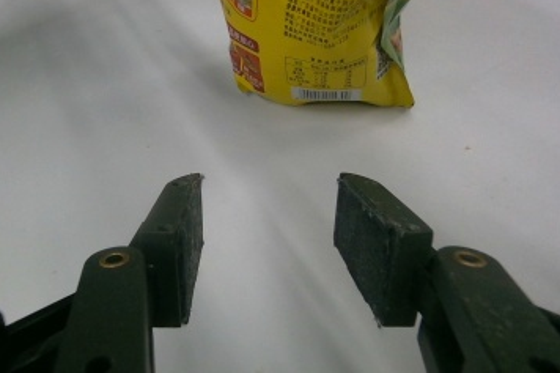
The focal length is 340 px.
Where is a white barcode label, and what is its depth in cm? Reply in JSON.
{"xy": [302, 93], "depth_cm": 17.3}
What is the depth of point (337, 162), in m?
0.17
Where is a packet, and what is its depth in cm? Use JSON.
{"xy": [316, 43], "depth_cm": 13.8}
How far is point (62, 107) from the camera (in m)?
0.24
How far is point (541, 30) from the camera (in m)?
0.19
